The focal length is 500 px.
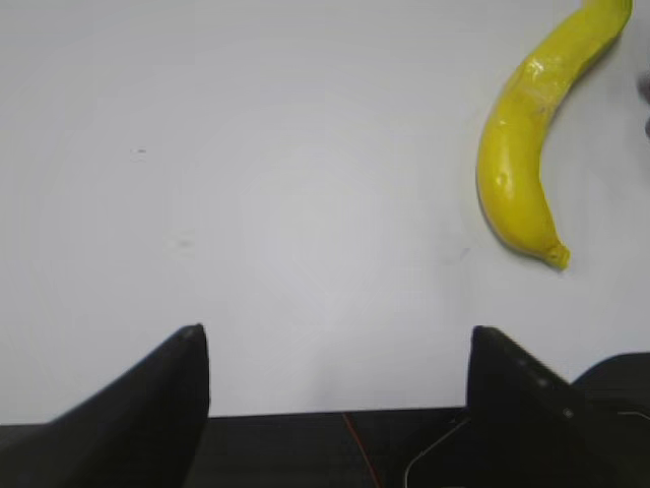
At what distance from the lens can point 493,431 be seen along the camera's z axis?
0.340 ft

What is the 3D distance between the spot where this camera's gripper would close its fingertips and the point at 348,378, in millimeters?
185

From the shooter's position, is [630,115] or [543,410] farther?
[630,115]

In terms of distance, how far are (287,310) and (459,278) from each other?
10.7cm

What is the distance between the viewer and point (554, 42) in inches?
11.99

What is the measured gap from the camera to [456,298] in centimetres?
30.1

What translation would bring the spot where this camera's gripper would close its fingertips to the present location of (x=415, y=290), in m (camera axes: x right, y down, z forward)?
(0.052, 0.004, 0.185)

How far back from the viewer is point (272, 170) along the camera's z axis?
33.4cm

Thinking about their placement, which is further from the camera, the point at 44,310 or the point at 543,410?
the point at 44,310

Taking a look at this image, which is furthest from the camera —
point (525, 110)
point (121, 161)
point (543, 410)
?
point (121, 161)

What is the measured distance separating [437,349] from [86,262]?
0.760ft

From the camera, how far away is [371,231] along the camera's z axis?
0.32m

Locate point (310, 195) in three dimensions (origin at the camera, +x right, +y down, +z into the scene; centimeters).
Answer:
(-1.2, -2.3, 32.7)

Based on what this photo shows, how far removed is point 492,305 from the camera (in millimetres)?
298

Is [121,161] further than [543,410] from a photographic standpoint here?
Yes

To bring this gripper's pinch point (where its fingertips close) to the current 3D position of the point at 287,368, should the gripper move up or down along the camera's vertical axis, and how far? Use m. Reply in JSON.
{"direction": "down", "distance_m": 0.051}

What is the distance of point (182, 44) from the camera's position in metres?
0.37

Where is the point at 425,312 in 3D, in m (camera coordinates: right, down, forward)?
(0.058, 0.050, 0.301)

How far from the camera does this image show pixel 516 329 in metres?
0.29

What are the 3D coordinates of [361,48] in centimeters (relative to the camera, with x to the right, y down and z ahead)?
(2.3, -12.7, 35.0)

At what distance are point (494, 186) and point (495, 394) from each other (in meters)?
0.20

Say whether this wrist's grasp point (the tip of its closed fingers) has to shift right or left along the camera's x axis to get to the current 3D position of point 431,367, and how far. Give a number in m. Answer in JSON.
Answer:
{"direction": "right", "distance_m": 0.058}

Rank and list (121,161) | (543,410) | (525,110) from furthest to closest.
1. (121,161)
2. (525,110)
3. (543,410)

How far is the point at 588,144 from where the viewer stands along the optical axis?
1.038ft

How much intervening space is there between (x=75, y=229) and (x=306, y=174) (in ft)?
0.52

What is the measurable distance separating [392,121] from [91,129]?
212 mm

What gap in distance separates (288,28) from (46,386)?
0.29 meters
